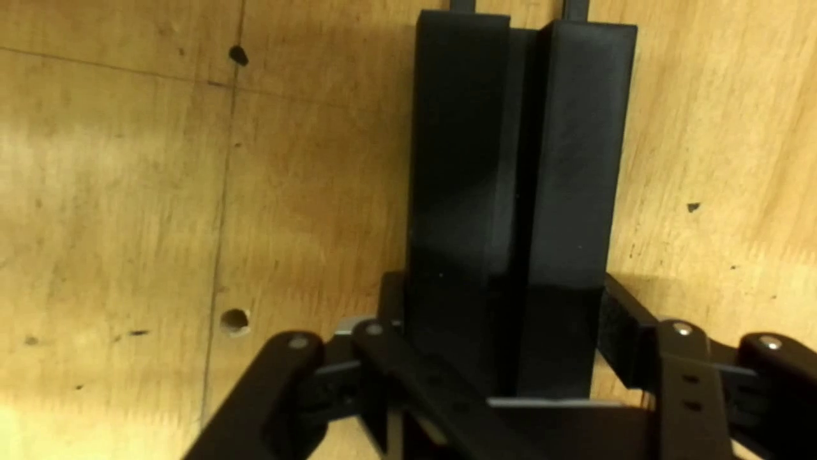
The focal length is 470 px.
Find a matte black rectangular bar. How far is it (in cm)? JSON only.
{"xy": [585, 50], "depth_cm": 13.2}
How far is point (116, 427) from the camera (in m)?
0.17
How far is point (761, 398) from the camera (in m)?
0.11
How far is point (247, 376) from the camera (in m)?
0.10
